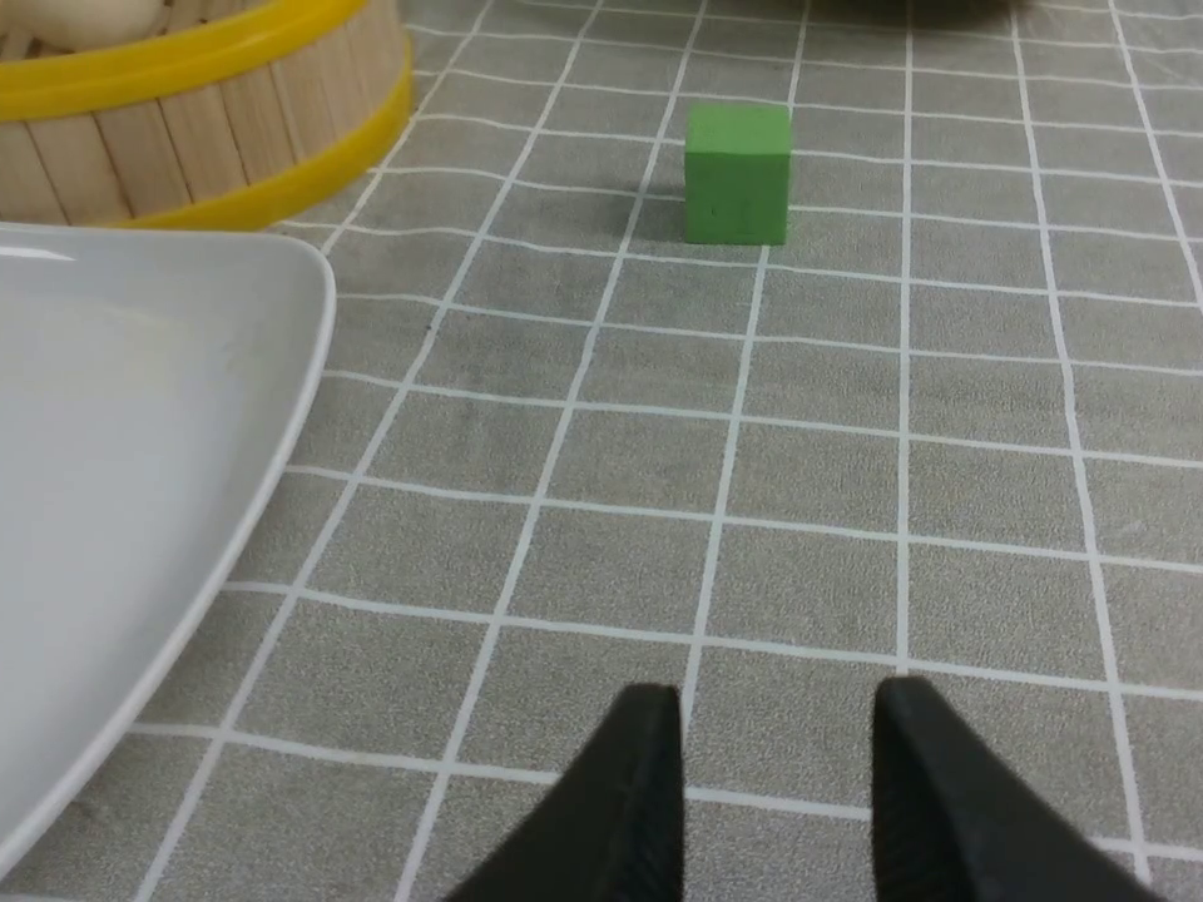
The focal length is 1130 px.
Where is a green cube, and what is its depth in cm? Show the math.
Pixel: (741, 139)
Edge pixels: (736, 244), (738, 105)
Apparent span = √((738 − 736)² + (244 − 105)²) = 139 px
True span ≈ 4.3 cm
Depth = focal length × true span ÷ apparent span = 1130 × 4.3 ÷ 139 = 35.0 cm
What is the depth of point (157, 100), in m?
0.329
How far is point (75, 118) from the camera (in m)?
0.321
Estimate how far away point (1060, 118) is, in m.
0.436
